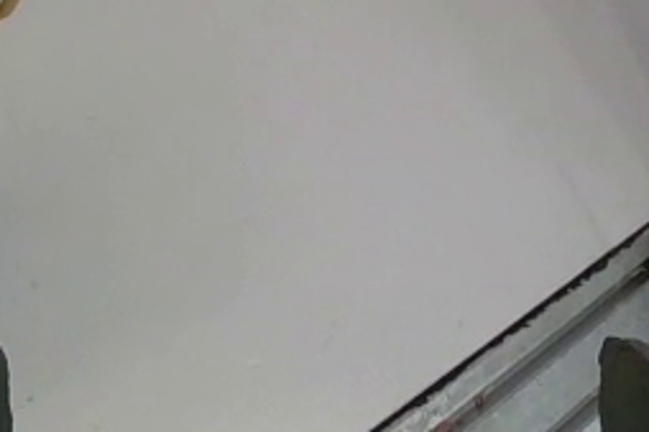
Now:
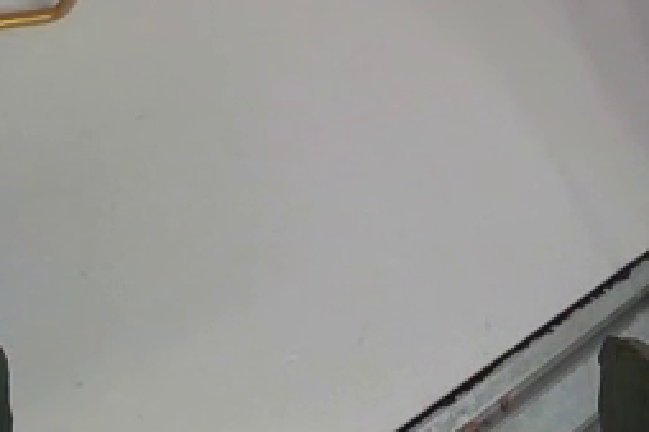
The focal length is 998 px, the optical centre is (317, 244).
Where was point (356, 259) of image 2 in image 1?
[321, 258]
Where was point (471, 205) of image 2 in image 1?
[441, 198]
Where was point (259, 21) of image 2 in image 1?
[216, 14]
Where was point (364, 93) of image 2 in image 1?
[328, 85]
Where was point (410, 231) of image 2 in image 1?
[377, 227]
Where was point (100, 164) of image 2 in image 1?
[50, 169]
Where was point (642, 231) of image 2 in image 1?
[620, 219]
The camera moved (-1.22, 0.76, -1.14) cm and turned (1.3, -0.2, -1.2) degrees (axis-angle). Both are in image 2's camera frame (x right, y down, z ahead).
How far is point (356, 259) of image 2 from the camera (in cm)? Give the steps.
Match in image 1: (321, 258)
Lens distortion: small
With the camera's turn undone = (321, 258) rotated by (-1.3, 0.2, 1.2) degrees = (324, 281)
Shift in x = 324 - 356 = -32 px
Pixels from centre = 324 - 317 = 7 px
Depth = (focal length * move right - pixels from centre * move ahead) / shift = (998 * (-1.22) - 7 * (-1.14)) / (-32) = (-1217.56 - (-7.98)) / (-32) = -1209.58 / (-32) = 37.8 cm
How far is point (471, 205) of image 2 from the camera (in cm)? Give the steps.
Match in image 1: (441, 198)
Lens distortion: small
With the camera's turn undone = (441, 198) rotated by (-1.3, 0.2, 1.2) degrees = (445, 223)
Shift in x = 445 - 471 = -26 px
Pixels from centre = 445 - 317 = 128 px
Depth = (focal length * move right - pixels from centre * move ahead) / shift = (998 * (-1.22) - 128 * (-1.14)) / (-26) = (-1217.56 - (-145.92)) / (-26) = -1071.64 / (-26) = 41.2 cm
